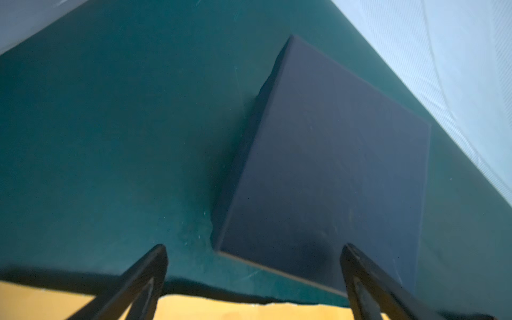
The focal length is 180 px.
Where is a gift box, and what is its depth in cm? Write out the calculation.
Pixel: (332, 171)
Endpoints: (300, 281), (375, 89)
Size in pixels = √((375 - 300)² + (281 - 89)²) = 206 px
Physical size ≈ 13.0 cm
Distance from the camera = focal length · physical size / size in pixels = 180 · 13.0 / 206 = 11.4 cm
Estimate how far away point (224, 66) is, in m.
0.181
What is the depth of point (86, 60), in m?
0.146
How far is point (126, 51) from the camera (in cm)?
15.7
